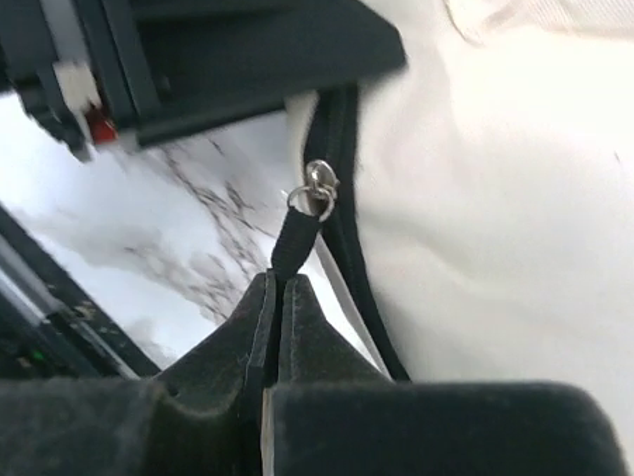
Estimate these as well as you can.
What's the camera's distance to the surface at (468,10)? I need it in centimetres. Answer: It's roughly 18.3 centimetres from the lens.
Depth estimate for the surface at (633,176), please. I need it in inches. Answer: Depth: 6.9 inches.
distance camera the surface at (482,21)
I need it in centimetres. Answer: I'd say 18.4 centimetres.
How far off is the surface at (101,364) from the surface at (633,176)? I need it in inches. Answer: Close to 10.7 inches.
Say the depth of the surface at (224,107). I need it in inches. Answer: Roughly 5.3 inches.
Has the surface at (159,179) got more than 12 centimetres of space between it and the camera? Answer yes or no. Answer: yes
